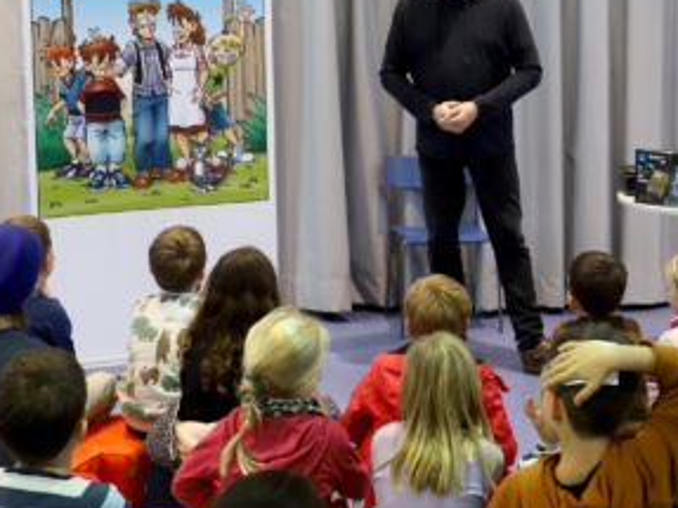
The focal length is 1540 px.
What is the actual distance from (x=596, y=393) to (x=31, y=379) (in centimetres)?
95

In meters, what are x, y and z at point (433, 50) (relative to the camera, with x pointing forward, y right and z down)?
(5.62, 0.35, -0.75)

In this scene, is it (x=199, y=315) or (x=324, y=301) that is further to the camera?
(x=324, y=301)

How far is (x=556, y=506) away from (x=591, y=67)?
15.0ft

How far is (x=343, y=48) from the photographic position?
6.90m

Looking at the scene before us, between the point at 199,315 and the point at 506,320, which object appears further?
the point at 506,320

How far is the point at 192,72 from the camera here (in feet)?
18.5

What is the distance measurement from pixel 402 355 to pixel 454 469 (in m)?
0.59

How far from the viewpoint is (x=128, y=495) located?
396 centimetres

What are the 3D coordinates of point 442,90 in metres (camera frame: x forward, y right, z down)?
(5.60, 0.38, -0.60)

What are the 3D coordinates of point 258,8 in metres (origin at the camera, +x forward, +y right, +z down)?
(5.68, -0.30, -0.91)

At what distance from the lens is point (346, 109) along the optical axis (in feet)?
22.8

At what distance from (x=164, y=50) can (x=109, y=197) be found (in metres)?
0.57

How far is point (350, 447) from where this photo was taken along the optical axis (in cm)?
307

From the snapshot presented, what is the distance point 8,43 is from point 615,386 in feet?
16.7

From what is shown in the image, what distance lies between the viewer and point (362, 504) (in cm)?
320

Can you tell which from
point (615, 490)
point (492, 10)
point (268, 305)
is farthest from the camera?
point (492, 10)

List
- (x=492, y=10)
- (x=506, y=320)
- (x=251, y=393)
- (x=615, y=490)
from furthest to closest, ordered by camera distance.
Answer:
(x=506, y=320), (x=492, y=10), (x=251, y=393), (x=615, y=490)

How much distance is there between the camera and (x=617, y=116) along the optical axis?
6950 mm

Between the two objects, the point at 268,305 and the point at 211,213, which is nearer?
the point at 268,305

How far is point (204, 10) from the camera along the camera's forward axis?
5.59 meters

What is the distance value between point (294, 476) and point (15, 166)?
5154 millimetres

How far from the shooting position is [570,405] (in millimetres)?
2325
